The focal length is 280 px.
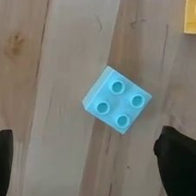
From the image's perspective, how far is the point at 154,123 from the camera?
8.45 inches

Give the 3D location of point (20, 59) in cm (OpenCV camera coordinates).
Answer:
(-5.3, -2.6, 18.5)

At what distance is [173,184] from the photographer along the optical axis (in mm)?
96

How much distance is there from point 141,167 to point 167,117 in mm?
44

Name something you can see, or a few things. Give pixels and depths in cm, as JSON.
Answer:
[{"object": "light-blue block", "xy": [117, 99], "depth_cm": 18.3}]

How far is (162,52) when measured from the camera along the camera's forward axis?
0.20 m

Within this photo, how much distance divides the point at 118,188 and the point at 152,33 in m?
0.12

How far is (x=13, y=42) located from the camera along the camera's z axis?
0.18m

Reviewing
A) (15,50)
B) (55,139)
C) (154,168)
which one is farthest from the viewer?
(154,168)

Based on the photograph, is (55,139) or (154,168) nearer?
(55,139)

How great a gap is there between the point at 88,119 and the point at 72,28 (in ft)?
0.22

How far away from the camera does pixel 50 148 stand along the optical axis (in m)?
0.20

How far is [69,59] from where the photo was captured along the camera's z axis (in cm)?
19.1

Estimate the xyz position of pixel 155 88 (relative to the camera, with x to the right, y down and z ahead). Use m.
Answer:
(0.040, -0.007, 0.208)

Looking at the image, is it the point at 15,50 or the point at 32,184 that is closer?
the point at 15,50

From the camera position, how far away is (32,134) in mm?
200

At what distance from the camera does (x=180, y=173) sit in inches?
3.61

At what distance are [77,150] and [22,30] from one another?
96 mm
